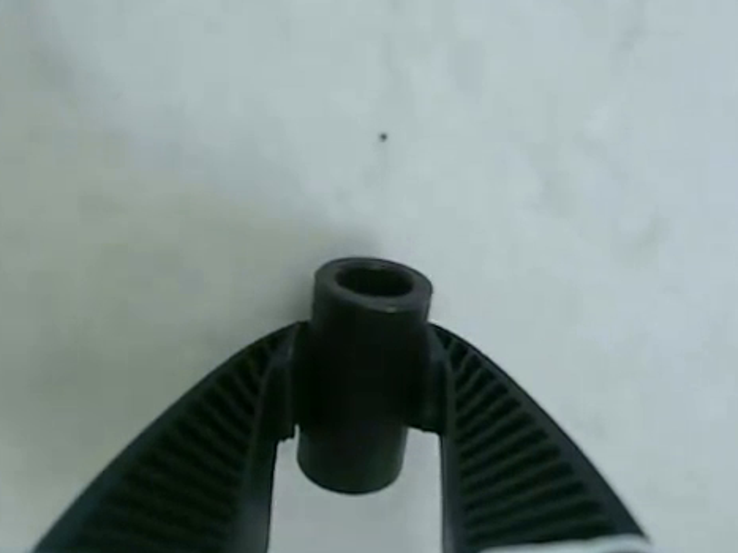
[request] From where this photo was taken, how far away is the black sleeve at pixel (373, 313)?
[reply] approximately 11 centimetres
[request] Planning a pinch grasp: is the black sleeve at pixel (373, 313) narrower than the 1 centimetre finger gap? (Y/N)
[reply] N
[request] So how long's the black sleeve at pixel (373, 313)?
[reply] approximately 4 centimetres
